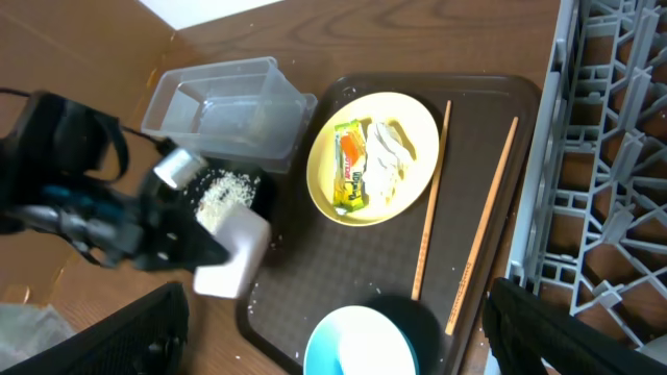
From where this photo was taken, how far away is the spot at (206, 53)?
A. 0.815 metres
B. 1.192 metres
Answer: A. 0.815 metres
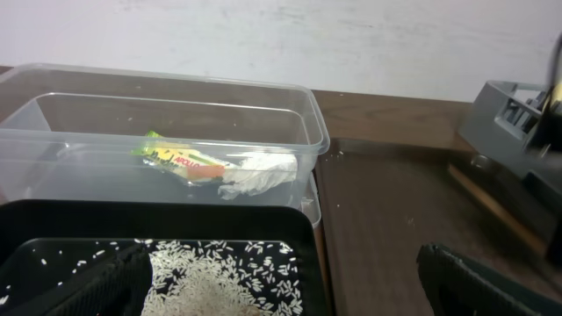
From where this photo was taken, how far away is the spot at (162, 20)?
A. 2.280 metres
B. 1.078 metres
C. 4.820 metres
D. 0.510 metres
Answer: D. 0.510 metres
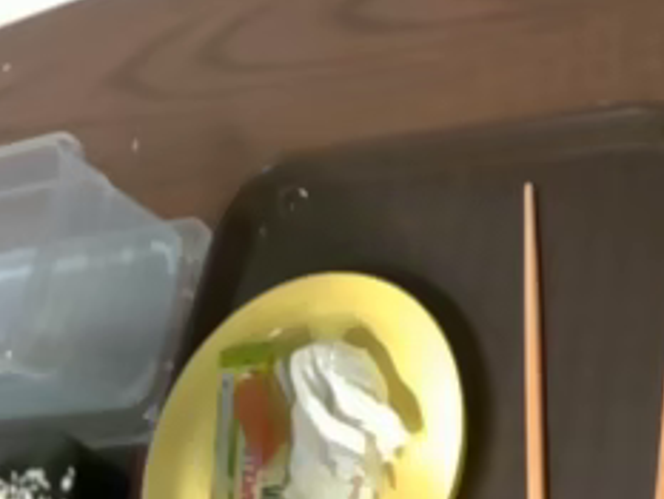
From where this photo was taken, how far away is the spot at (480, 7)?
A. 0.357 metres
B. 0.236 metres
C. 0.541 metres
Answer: C. 0.541 metres
